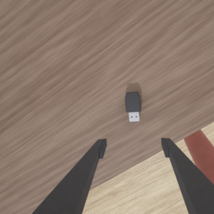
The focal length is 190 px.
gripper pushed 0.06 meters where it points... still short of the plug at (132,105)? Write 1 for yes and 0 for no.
1
